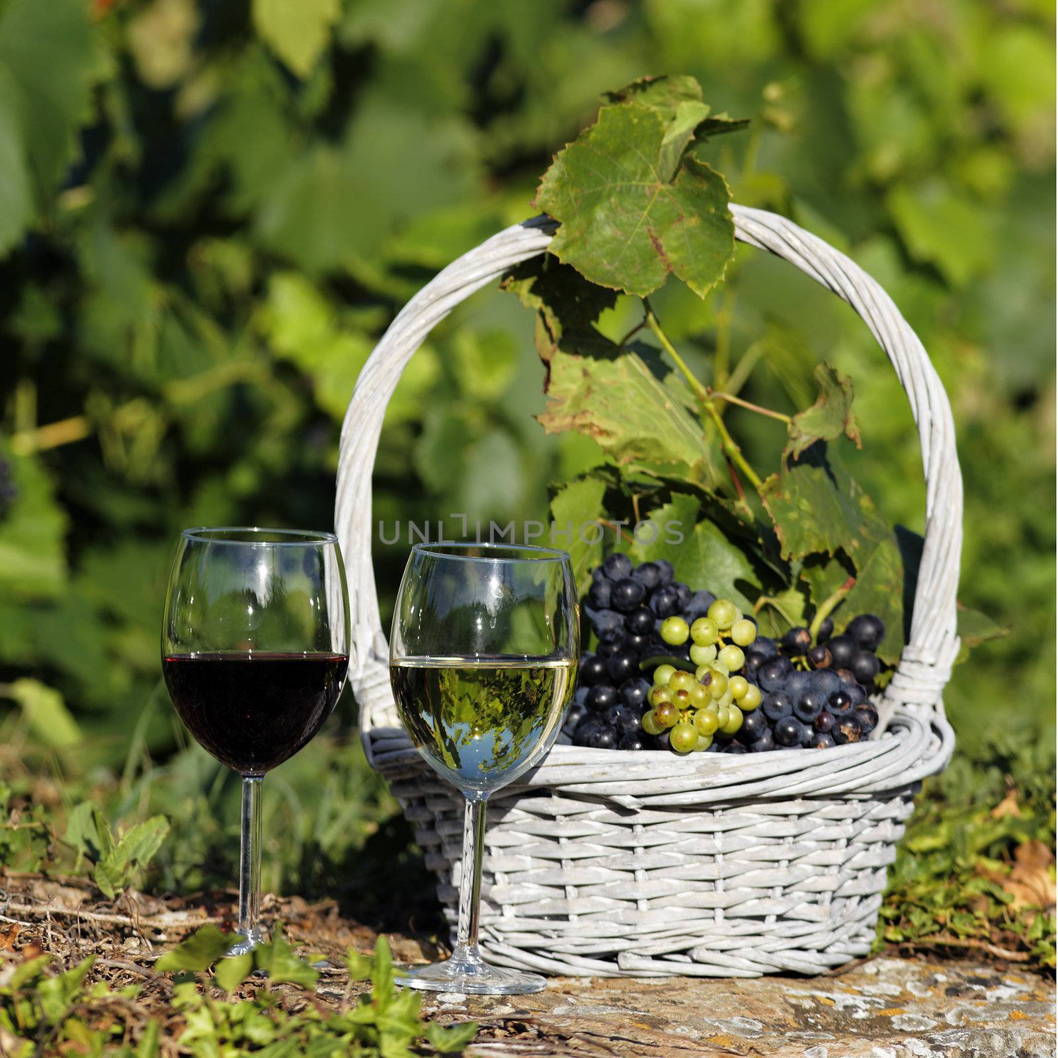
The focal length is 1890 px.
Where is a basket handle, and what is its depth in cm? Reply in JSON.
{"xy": [749, 230], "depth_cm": 91.6}
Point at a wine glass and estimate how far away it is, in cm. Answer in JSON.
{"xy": [481, 699], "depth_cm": 79.7}
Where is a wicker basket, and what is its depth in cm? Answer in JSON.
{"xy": [674, 814], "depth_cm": 84.6}
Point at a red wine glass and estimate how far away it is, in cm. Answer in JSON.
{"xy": [254, 658], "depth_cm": 80.9}
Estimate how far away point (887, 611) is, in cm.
94.2
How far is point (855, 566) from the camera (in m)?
0.936
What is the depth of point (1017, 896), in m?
0.992
